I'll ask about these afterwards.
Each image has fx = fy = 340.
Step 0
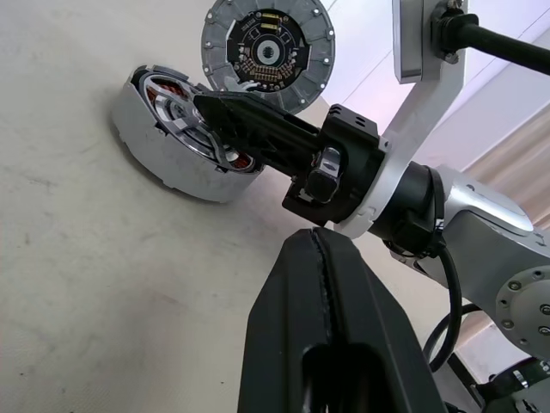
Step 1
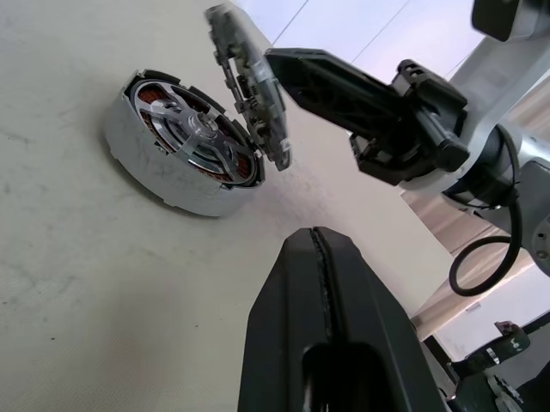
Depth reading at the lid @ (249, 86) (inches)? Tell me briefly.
Maybe 6.6 in.
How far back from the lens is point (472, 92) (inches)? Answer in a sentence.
It's roughly 6.4 in from the lens.
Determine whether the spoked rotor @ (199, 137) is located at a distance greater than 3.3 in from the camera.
yes
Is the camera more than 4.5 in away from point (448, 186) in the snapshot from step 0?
yes
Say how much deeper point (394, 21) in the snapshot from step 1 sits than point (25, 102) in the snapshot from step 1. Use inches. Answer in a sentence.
It's 29.9 in farther away.
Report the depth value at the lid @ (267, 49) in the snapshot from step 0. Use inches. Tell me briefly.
Somewhere near 8.7 in.
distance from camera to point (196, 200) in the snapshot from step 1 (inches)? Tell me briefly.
7.0 in, roughly.
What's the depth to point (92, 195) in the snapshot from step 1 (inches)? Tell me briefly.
Depth: 5.7 in.
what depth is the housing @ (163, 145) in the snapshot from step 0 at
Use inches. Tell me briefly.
Around 6.5 in.
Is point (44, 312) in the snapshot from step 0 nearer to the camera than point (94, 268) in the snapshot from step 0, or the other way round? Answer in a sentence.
Point (44, 312) in the snapshot from step 0 is nearer the lens.
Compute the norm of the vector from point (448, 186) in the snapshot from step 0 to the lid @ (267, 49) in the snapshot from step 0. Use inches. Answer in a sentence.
I get 5.5 in.
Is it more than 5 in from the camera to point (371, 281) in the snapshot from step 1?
no
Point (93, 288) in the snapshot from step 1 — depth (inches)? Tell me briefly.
Depth: 4.7 in.
